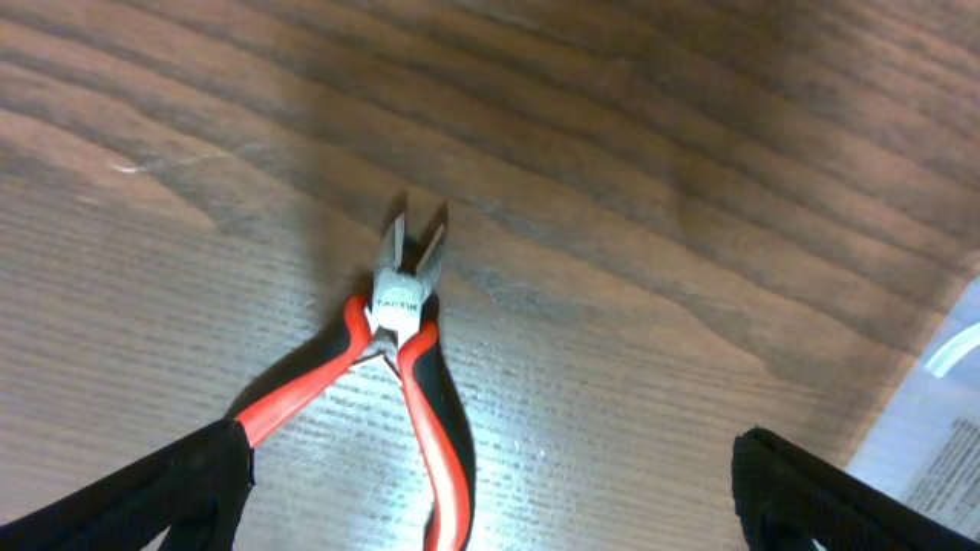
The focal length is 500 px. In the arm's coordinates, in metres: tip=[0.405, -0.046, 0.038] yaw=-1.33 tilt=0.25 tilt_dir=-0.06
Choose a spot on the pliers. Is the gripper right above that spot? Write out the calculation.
Pliers: at (386, 335)
Where the gripper would land: (476, 358)
Error right in the picture ~ -0.025 m
Error up in the picture ~ 0.007 m
Picture right, in the arm's axes = (cos(yaw), sin(yaw)) = (cos(-1.33), sin(-1.33)) = (0.238, -0.971)
Picture up, in the arm's axes = (-sin(yaw), cos(yaw)) = (0.971, 0.238)
Move = error right * picture right + error up * picture up = -0.025 * (0.238, -0.971) + 0.007 * (0.971, 0.238) = (0.001, 0.026) m
New position = tip + move = (0.405, -0.046) + (0.001, 0.026) = (0.406, -0.020) m
Distance to move = sqrt(0.001**2 + 0.026**2) = 0.026 m
Lined up (within 0.02 m)? 0.026 >= 0.02, so no
